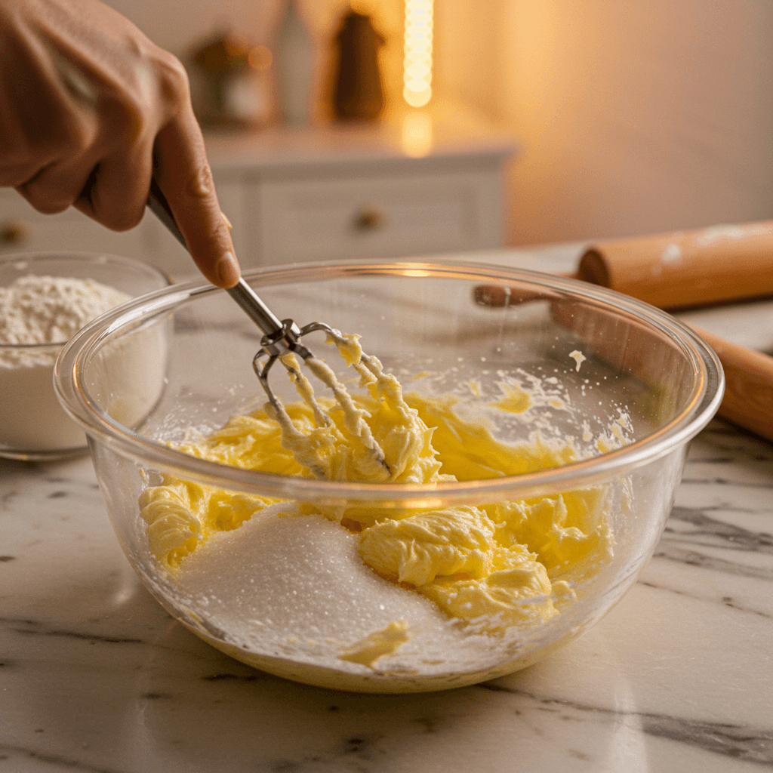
Along the camera's viewing axis, the metal whisk attachment is 0.598 metres out.
The z-distance from the camera to the sugar pile at (315, 598) is 0.508 metres.
The surface at (261, 551) and the surface at (621, 261) differ in depth, and the closer of them is the surface at (261, 551).
The distance from the sugar pile at (315, 598) to the metal whisk attachment at (291, 349) is 0.135 metres.
Looking at the bowl rim at (392, 491) and the surface at (745, 490), the one further back is the surface at (745, 490).
Seen from the camera, the surface at (172, 364) lies at a depth of 0.672 metres.
